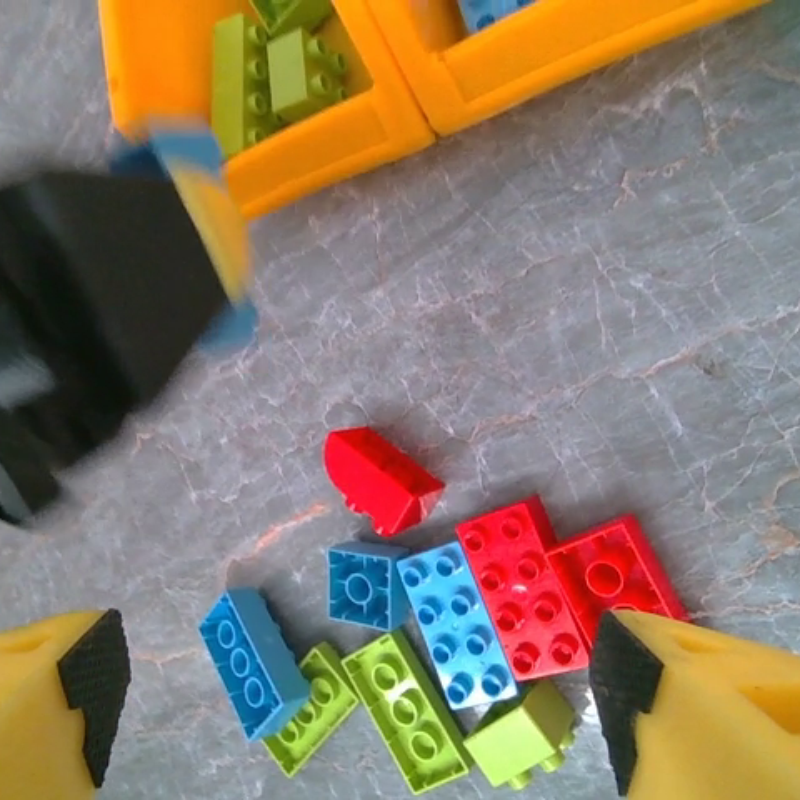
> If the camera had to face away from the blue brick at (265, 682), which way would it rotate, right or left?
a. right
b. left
a
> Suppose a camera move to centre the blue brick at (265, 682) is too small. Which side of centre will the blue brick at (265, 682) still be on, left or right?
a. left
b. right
a
